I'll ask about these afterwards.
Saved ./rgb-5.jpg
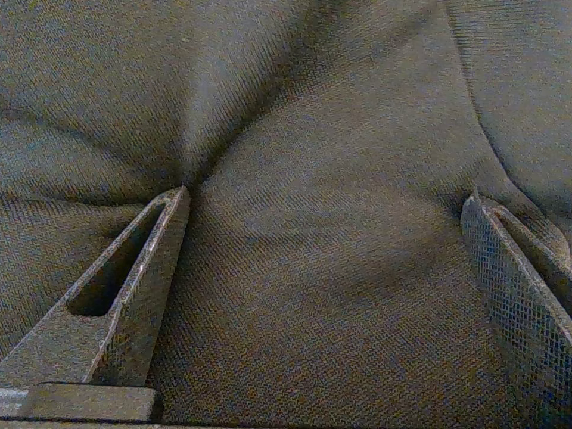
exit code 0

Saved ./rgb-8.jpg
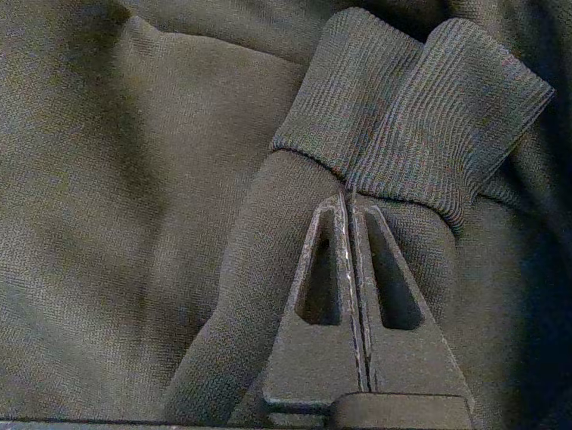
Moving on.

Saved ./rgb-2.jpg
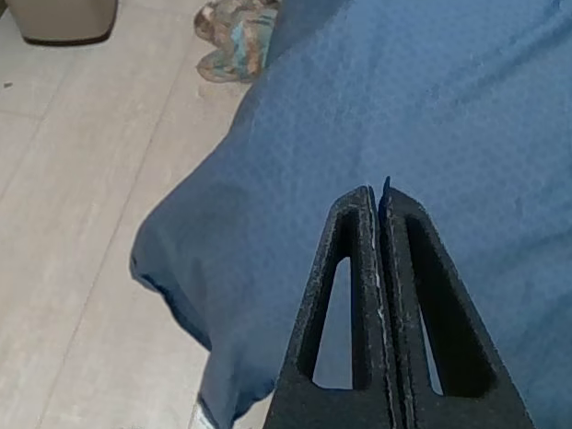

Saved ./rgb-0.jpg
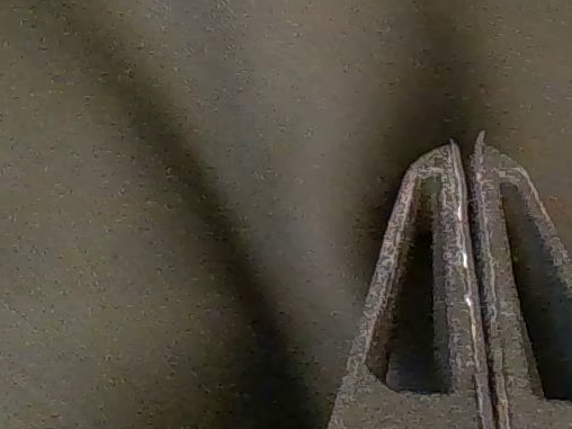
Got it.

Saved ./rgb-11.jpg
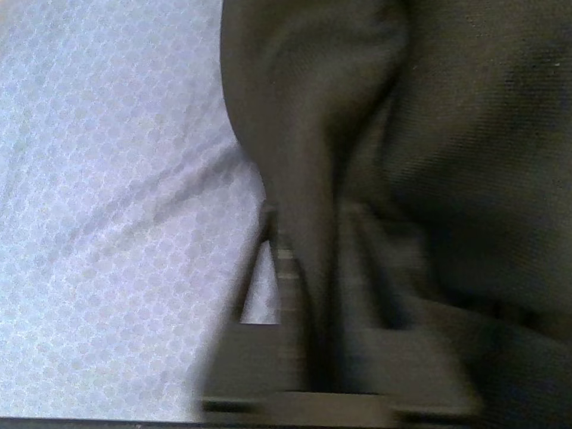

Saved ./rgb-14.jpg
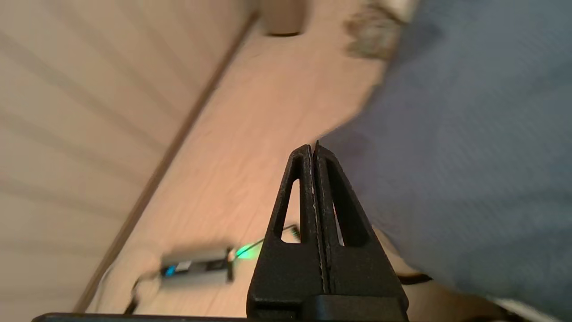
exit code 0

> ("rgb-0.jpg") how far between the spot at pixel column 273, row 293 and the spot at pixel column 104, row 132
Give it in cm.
It's about 4.9 centimetres.
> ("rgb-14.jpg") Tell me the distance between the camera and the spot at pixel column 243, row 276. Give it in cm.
Approximately 98.2 centimetres.
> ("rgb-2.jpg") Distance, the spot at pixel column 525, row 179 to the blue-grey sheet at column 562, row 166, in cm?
My estimate is 2.5 centimetres.
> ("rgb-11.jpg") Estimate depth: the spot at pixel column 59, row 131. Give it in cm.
Around 20.2 centimetres.
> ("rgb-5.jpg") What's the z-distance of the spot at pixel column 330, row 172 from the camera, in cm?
The spot at pixel column 330, row 172 sits about 12.3 centimetres away.
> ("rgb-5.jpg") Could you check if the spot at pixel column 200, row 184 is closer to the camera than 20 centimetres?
Yep
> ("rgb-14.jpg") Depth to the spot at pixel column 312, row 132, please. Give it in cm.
It's roughly 119.1 centimetres from the lens.
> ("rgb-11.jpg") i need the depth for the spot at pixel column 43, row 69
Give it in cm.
Around 20.3 centimetres.
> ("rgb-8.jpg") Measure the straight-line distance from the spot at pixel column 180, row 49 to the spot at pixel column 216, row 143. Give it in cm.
4.2 centimetres or so.
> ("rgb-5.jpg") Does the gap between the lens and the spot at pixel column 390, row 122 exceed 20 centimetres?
Nope
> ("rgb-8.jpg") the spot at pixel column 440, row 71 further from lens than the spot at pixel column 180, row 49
Nope
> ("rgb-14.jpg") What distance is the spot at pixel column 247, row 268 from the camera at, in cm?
Somewhere near 99.0 centimetres.
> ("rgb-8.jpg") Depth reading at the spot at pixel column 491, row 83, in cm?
Looks like 11.8 centimetres.
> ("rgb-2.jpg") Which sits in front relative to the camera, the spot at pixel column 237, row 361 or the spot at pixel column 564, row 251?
Pretty sure it's the spot at pixel column 564, row 251.
